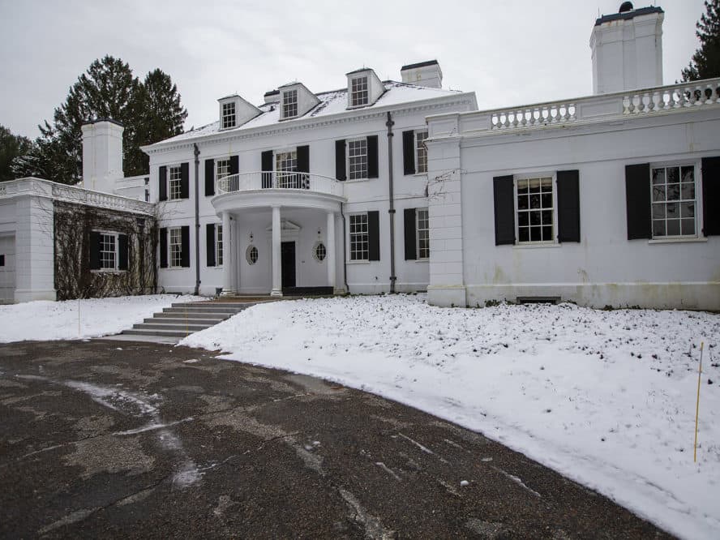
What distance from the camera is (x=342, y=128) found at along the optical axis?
18637 millimetres

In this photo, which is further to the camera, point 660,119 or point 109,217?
point 109,217

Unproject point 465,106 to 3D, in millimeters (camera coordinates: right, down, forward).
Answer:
(4051, -6246, 16569)

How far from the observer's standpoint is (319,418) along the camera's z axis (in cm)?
518

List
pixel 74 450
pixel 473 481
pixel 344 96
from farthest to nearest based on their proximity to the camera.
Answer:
pixel 344 96 > pixel 74 450 > pixel 473 481

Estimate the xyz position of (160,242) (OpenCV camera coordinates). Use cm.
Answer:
(-991, -140, 2203)

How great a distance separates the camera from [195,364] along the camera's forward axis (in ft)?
28.0

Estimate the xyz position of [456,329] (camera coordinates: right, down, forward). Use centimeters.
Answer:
(203, 124, 908)

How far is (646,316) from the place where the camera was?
30.0 ft

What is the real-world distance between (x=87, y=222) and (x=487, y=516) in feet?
67.4

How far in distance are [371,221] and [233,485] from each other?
15007mm

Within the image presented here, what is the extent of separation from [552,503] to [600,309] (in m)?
8.67

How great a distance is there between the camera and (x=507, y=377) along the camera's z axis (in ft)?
20.8

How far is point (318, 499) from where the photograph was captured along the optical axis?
3.26m

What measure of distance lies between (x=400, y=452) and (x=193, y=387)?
384 centimetres

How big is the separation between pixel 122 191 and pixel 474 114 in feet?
67.9

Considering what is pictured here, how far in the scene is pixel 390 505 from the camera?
3.18 meters

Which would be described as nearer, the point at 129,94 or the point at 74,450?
the point at 74,450

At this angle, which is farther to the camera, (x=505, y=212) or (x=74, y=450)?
(x=505, y=212)

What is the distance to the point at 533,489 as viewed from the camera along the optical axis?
3460mm

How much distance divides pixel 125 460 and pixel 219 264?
17.3 metres

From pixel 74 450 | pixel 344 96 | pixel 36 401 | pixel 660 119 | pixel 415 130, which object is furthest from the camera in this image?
pixel 344 96

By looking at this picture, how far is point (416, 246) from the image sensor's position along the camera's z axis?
17.2m
